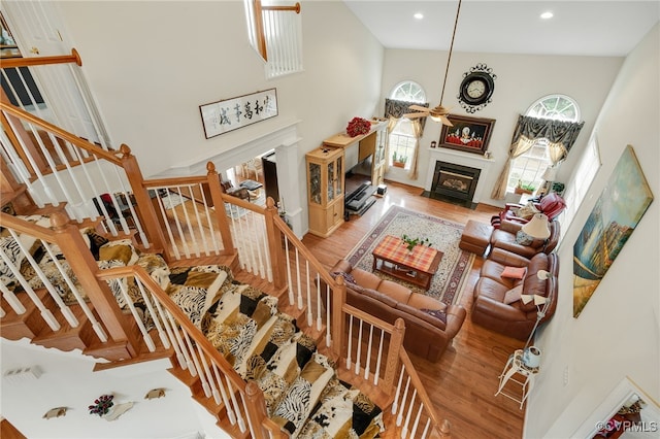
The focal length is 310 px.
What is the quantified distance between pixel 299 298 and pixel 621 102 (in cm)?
518

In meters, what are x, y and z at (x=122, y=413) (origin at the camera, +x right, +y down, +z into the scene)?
(-1.74, 1.62, 2.60)

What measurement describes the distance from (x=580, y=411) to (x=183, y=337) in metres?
3.06

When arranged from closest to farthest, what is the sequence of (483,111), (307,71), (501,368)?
(501,368), (307,71), (483,111)

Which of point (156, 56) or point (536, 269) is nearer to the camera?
point (156, 56)

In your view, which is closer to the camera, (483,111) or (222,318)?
(222,318)

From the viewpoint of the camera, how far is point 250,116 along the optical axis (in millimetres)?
4383

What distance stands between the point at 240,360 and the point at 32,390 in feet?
4.72

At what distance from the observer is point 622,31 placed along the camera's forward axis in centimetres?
466

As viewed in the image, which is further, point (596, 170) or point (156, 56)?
point (596, 170)

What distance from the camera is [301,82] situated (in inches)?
203

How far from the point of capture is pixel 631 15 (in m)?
4.25

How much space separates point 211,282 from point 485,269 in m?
4.33

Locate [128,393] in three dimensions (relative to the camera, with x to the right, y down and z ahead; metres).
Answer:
(-1.62, 1.40, 2.50)

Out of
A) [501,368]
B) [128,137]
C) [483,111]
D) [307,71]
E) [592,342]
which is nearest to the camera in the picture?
[592,342]

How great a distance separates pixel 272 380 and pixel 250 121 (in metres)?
3.36

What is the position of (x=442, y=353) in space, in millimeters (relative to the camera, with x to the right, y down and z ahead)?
(1491, 1777, 4105)

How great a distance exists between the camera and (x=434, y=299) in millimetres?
4773

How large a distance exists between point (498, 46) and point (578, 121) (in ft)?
7.18

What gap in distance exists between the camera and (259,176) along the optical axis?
9.41 m

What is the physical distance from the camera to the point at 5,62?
206 cm

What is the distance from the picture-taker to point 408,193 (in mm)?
8414

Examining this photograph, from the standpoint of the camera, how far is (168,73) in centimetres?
326
